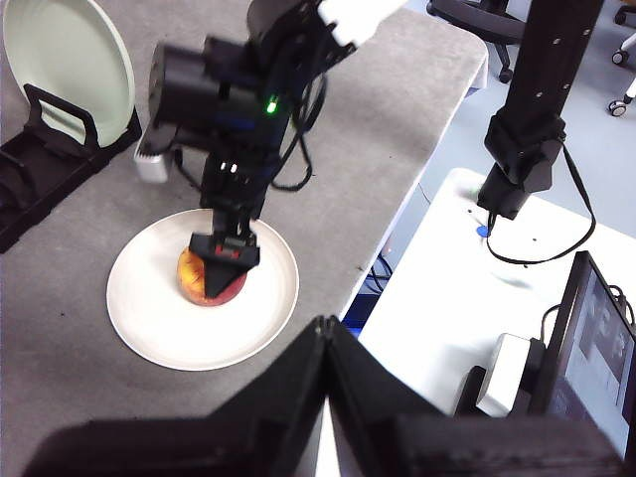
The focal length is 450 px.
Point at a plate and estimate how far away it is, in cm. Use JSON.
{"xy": [150, 329], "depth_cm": 47.5}
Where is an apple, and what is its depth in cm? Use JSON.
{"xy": [199, 283], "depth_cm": 47.0}
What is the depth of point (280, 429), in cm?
7.0
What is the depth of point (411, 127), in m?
0.709
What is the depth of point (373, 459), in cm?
6.8
